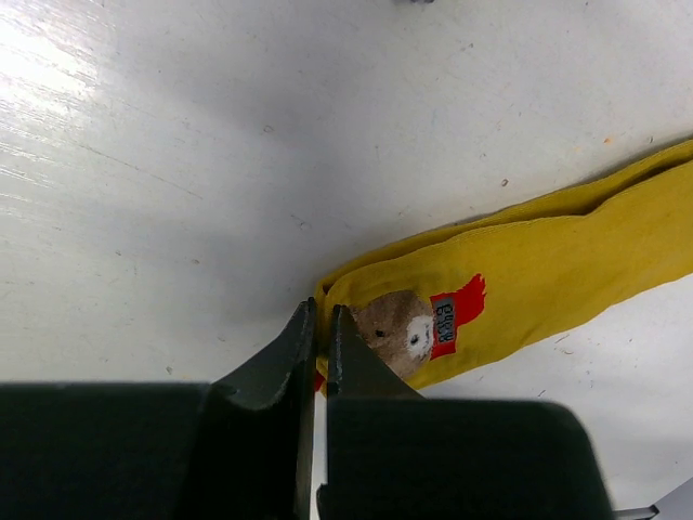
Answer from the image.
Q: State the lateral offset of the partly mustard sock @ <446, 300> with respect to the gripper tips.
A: Something like 5 cm right.
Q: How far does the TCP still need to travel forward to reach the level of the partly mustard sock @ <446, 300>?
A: 2 cm along the approach axis.
